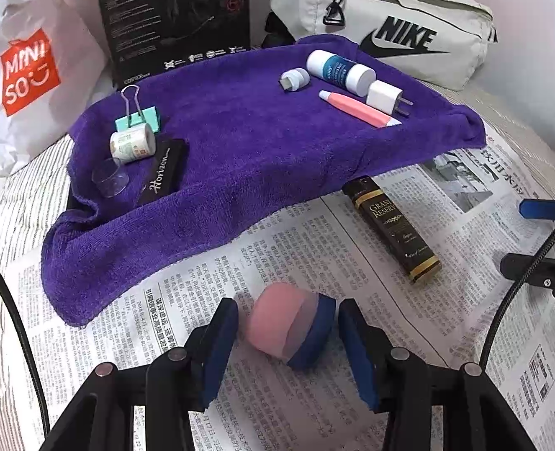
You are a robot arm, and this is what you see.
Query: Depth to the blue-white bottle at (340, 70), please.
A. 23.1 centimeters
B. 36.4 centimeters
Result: A
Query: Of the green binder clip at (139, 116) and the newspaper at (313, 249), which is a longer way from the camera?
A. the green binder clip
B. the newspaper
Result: A
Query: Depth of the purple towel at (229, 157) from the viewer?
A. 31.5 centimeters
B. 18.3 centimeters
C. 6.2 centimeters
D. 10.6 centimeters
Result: B
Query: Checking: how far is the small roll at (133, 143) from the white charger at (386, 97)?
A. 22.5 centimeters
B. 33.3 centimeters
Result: A
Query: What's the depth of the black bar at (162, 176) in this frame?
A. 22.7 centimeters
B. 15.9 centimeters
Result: B
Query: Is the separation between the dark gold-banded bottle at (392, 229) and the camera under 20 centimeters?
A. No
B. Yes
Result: B
